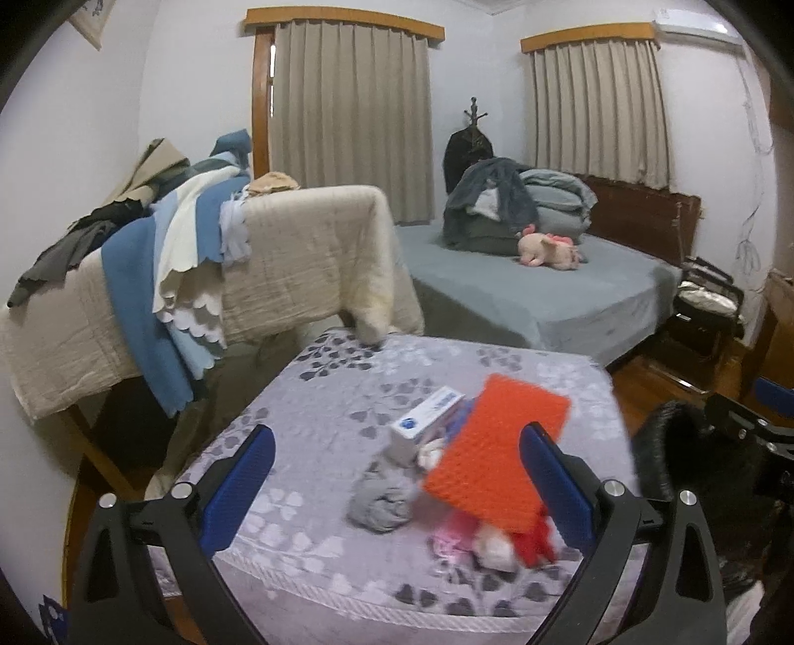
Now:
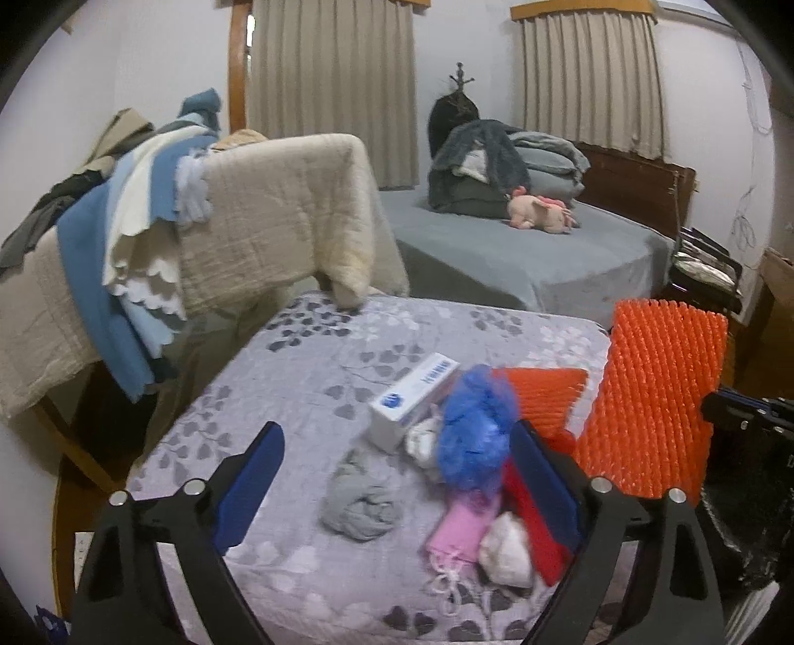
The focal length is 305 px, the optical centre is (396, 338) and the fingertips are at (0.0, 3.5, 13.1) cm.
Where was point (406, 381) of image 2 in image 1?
[420, 408]
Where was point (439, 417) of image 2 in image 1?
[446, 437]
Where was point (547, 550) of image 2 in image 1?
[528, 540]
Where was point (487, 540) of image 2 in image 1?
[480, 532]
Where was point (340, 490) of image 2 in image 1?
[364, 490]
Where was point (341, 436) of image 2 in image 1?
[365, 452]
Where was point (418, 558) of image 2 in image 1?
[425, 546]
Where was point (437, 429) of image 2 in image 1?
[444, 446]
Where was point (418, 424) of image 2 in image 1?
[429, 443]
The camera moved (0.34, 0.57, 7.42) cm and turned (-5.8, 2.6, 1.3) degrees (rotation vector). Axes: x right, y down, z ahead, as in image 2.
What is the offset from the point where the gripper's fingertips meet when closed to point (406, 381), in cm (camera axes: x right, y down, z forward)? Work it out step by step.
In image 1: (420, 408)
Lens distortion: small
Without the rotation = (420, 408) rotated by (5.8, -2.6, -1.3) degrees = (407, 376)
Parallax in y = 376 - 381 = -5 px, too small to triangulate
Depth ~ 28.8 cm
Right of the camera = (x - centre x) * depth / focal length = (406 - 396) * 28.8 / 305 = 0.9 cm
Down from the camera = (y - centre y) * depth / focal length = (381 - 338) * 28.8 / 305 = 4.1 cm
Offset = (right, down, depth) - fingertips = (0.9, 4.1, 28.8) - (0.0, 3.5, 13.1) = (0.9, 0.6, 15.7) cm
Between the fingers? no
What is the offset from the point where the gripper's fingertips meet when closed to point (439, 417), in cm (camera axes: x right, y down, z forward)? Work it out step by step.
In image 1: (446, 437)
Lens distortion: too large to triangulate
Depth ~ 30.1 cm
Right of the camera ~ 4.4 cm
Down from the camera ~ 8.1 cm
Offset = (right, down, depth) - fingertips = (4.4, 8.1, 30.1) - (0.0, 3.5, 13.1) = (4.4, 4.6, 17.0) cm
Between the fingers? no
